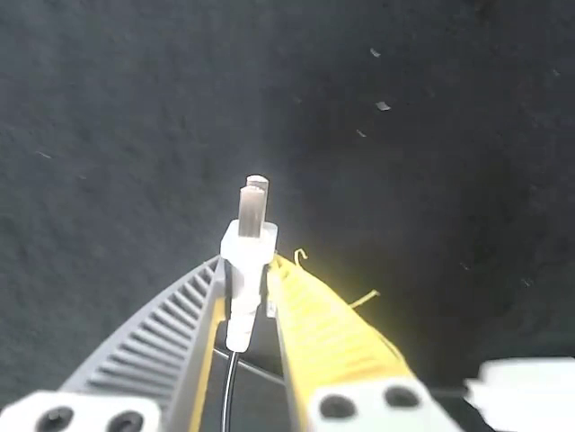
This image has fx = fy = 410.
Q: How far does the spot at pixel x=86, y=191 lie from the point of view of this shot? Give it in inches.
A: It's 6.3 in away.
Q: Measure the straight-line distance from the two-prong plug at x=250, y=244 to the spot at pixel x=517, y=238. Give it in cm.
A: I'd say 12.1 cm.
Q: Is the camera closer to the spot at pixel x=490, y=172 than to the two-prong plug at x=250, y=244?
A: no
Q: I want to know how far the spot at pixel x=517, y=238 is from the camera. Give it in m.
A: The depth is 0.171 m.
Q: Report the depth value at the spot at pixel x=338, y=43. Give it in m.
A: It's about 0.148 m away.
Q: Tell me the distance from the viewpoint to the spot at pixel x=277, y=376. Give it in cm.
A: 19.0 cm or so.
